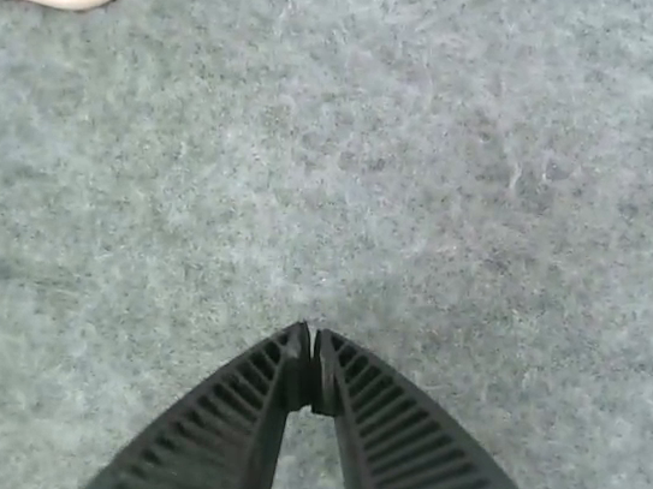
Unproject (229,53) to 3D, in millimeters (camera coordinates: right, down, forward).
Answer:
(-32, -62, 180)

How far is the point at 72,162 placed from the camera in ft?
0.540

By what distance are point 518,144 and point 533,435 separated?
9.1cm

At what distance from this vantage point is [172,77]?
175 millimetres

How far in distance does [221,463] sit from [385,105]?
128 mm

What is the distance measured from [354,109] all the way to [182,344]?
91mm

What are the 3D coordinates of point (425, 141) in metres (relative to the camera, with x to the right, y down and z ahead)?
(0.032, -0.034, 0.178)

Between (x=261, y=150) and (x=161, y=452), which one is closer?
(x=161, y=452)

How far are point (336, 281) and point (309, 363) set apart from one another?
0.038 meters

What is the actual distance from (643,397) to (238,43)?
0.549ft

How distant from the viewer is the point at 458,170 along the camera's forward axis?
0.578 ft

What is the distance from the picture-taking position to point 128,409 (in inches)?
5.79

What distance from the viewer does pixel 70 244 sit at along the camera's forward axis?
0.517 feet

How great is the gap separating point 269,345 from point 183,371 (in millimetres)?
41

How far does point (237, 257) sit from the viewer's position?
0.161 meters

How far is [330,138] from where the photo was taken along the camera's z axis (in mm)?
175

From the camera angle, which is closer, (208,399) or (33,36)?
(208,399)

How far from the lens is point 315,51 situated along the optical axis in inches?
7.20

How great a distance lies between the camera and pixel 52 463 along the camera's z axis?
0.465 ft

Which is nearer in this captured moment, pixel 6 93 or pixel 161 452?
pixel 161 452

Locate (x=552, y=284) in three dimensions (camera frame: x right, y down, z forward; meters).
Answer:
(0.070, 0.012, 0.168)
